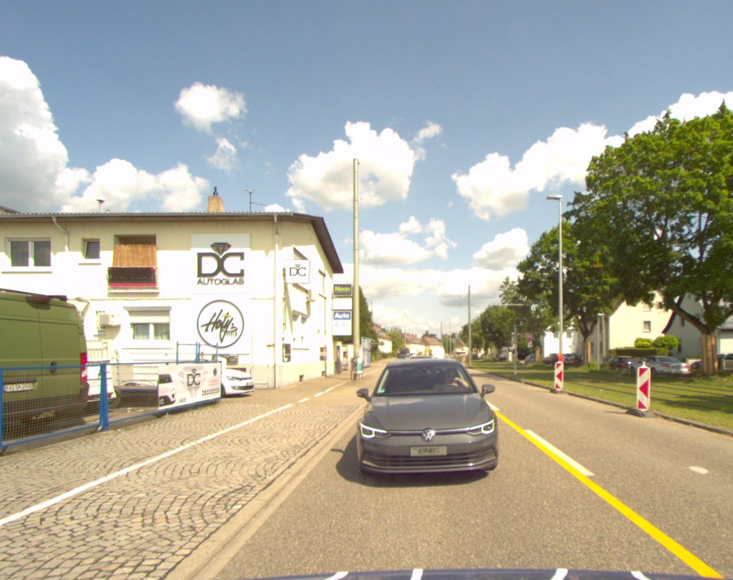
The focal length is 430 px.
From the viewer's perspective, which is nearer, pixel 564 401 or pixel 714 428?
pixel 714 428

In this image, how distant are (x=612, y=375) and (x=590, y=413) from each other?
19.5m

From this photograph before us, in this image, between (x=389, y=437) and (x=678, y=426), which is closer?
(x=389, y=437)

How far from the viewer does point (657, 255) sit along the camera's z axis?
20714 mm

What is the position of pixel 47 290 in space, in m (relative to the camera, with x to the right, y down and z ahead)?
(-13.19, 0.25, 19.93)

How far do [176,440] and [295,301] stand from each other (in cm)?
1256

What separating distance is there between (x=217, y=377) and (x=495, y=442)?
9.89 metres

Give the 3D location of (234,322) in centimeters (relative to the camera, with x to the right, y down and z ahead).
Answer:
(-540, 149, 1867)

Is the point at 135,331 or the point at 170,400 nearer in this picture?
the point at 170,400

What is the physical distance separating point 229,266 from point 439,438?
1602 cm

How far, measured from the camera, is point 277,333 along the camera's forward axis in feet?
60.2

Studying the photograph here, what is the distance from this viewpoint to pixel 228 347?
18.6 metres

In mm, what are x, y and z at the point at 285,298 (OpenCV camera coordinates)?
(-3335, 481, 19046)

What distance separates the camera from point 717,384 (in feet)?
56.9

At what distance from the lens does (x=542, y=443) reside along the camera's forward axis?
6828 millimetres

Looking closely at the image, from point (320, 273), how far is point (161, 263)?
9.00 m

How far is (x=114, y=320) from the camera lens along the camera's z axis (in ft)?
62.4

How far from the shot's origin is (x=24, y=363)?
803 centimetres

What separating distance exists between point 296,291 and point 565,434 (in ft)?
49.6

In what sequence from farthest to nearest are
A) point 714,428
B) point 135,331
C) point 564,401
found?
point 135,331, point 564,401, point 714,428

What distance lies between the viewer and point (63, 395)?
7.68 m

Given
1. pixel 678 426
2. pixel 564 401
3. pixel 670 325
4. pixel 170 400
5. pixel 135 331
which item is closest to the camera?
pixel 678 426

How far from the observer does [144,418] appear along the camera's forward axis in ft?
35.9
